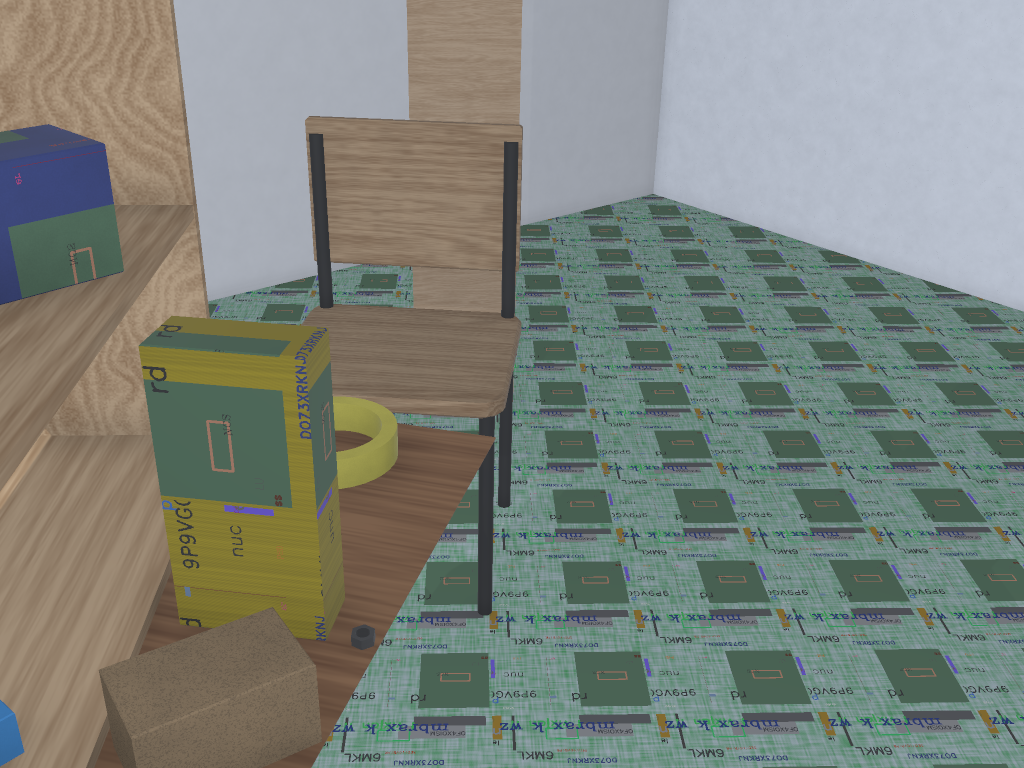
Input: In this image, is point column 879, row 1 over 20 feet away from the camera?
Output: No
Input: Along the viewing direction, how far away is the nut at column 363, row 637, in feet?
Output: 2.0
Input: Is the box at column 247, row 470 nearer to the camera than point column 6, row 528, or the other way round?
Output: box at column 247, row 470
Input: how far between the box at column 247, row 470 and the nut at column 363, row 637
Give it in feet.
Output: 0.4
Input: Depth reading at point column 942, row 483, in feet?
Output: 8.3
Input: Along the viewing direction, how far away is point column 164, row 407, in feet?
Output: 1.8
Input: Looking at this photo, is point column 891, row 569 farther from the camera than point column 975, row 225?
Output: No
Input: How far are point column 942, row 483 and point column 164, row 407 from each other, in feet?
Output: 7.6
